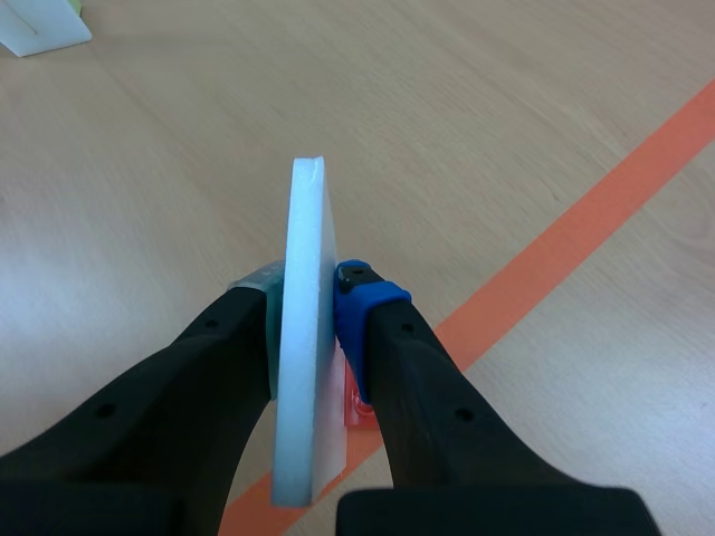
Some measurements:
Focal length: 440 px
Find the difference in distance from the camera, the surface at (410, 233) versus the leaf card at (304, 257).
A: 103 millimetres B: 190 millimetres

A

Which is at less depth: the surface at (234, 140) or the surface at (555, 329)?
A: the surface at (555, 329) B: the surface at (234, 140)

A

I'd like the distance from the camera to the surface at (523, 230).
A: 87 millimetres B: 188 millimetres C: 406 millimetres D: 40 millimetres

B

